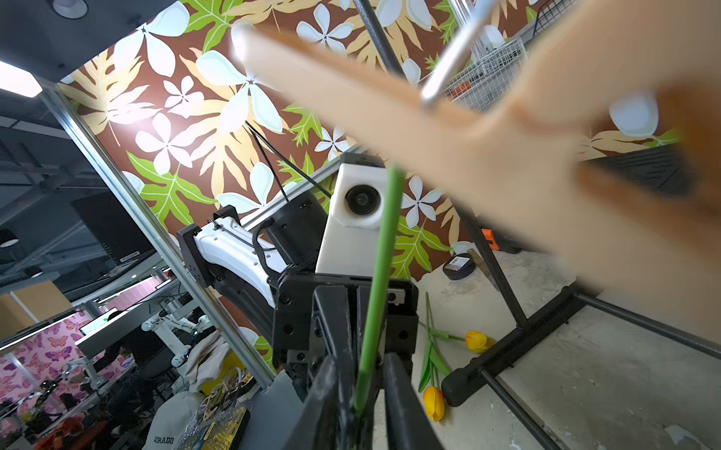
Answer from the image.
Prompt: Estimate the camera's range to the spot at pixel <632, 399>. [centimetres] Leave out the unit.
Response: 27.0

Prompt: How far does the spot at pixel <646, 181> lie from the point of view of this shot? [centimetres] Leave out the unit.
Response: 41.5

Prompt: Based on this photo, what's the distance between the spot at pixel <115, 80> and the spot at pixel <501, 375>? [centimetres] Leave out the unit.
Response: 102.7

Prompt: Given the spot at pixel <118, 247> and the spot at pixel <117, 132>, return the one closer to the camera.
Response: spot at pixel <117, 132>

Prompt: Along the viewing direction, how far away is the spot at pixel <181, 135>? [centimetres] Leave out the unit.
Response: 67.0

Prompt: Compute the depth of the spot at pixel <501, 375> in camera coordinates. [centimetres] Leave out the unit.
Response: 37.4

